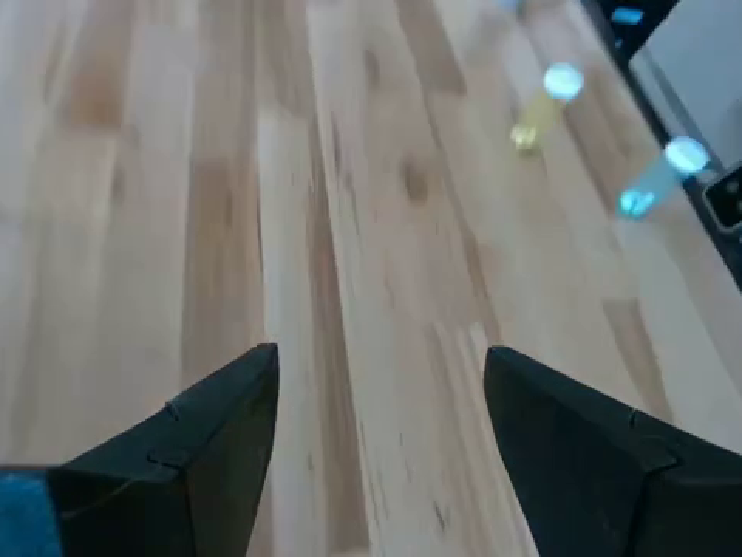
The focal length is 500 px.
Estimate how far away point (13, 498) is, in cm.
3.4
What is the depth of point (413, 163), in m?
0.367
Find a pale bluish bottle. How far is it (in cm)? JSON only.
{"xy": [685, 160], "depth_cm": 34.4}
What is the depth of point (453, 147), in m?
0.385
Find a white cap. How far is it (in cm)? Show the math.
Position in the image: (565, 78)
Opposite edges: (549, 68), (577, 95)
Apparent size = sqrt((577 - 549)^2 + (95 - 68)^2) = 39 px
Real size: about 2.8 cm
Distance from the camera = focal length * real size / apparent size = 500 * 2.8 / 39 = 35.9 cm
